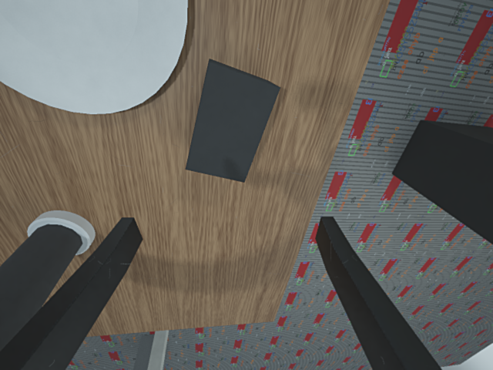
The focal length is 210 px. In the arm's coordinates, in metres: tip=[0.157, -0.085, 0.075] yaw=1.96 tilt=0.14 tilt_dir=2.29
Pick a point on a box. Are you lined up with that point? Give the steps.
Box: at (229, 122)
Where the gripper would land: (220, 134)
Error right in the picture ≈ 0.013 m
Error up in the picture ≈ 0.013 m
Picture right, in the arm's axes = (cos(yaw), sin(yaw)) = (cos(1.96), sin(1.96)) = (-0.379, 0.925)
Picture up, in the arm's axes = (-sin(yaw), cos(yaw)) = (-0.925, -0.379)
Move = error right × picture right + error up × picture up = 0.013 × (-0.379, 0.925) + 0.013 × (-0.925, -0.379) = (-0.017, 0.007) m
New position = tip + move = (0.157, -0.085) + (-0.017, 0.007) = (0.140, -0.078) m
Distance to move = √((-0.017)² + 0.007²) = 0.018 m
Lined up (within 0.02 m)? 0.018 < 0.02, so yes
